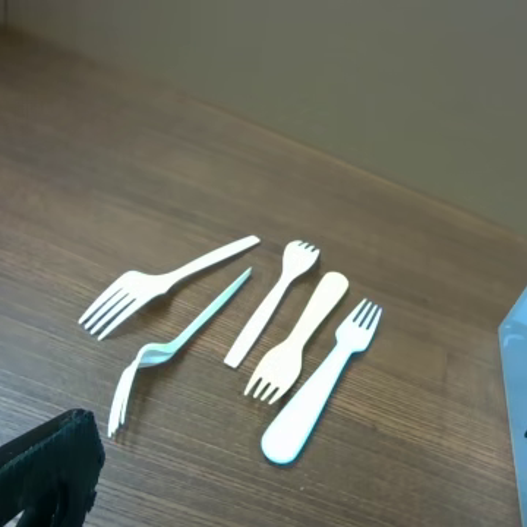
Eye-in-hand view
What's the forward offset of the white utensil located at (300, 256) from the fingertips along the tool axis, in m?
around 0.301 m
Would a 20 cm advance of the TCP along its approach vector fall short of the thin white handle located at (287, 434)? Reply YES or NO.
NO
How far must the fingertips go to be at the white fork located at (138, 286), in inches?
around 10.0 in
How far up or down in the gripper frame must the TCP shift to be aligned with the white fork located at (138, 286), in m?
0.079 m down
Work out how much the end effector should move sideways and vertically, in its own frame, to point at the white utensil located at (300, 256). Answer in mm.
24 mm to the left, then 103 mm down
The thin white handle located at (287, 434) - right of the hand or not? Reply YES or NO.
NO
